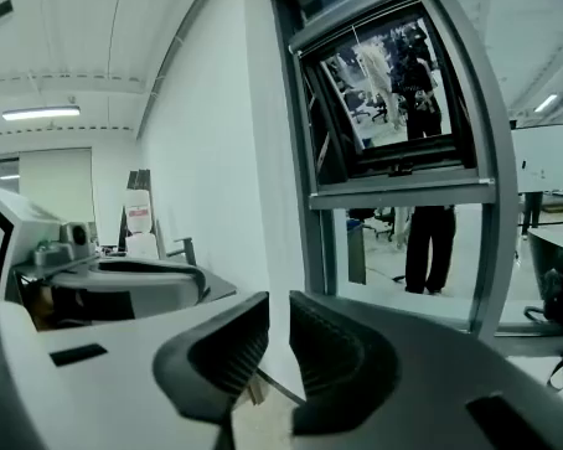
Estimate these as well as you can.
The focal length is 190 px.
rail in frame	yes
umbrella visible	no
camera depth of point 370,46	52.9 centimetres
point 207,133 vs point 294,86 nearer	point 294,86
